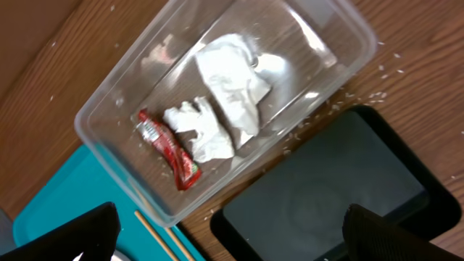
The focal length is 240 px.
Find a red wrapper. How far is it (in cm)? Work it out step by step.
Position in the image: (155, 131)
Opposite edges: (142, 109), (192, 184)
Span in the image = sqrt((192 - 142)**2 + (184 - 109)**2) = 90 px
Physical span ~ 13.5 cm
Distance = focal length * physical span / span in the image = 240 * 13.5 / 90 = 36.0 cm
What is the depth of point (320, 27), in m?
0.288
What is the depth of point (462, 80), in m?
0.286
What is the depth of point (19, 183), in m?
0.464
